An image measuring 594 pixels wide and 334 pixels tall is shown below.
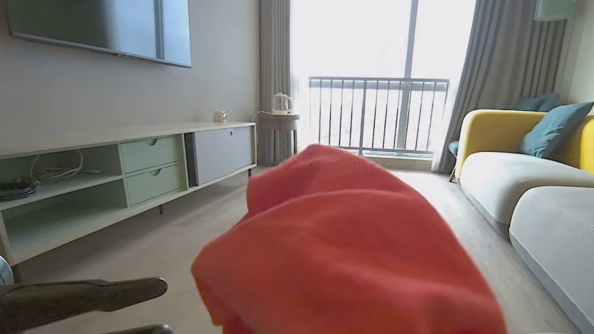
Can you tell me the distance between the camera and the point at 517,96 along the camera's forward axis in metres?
3.19

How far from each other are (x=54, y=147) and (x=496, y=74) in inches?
139.29

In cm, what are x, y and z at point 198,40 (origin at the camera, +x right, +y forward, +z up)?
(-75.8, 275.2, 97.2)

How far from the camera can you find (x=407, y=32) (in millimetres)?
3699

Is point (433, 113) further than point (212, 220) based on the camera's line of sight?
Yes

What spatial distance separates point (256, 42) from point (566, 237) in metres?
3.43

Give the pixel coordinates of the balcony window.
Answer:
[363, 39]

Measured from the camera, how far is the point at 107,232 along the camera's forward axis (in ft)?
5.90

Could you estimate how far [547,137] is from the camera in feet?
6.79

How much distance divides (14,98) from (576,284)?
2164mm

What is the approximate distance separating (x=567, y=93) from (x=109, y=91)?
3497 millimetres

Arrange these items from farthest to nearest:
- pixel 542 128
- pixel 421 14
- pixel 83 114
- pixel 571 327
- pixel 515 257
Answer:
pixel 421 14 → pixel 542 128 → pixel 83 114 → pixel 515 257 → pixel 571 327

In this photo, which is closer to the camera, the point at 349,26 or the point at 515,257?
the point at 515,257

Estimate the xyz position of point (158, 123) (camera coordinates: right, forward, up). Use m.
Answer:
(-0.908, 2.319, 0.281)

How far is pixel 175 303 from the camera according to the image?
1.15 meters

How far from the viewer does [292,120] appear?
11.686 feet

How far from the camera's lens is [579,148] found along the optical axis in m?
1.88

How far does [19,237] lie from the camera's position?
1.24 m
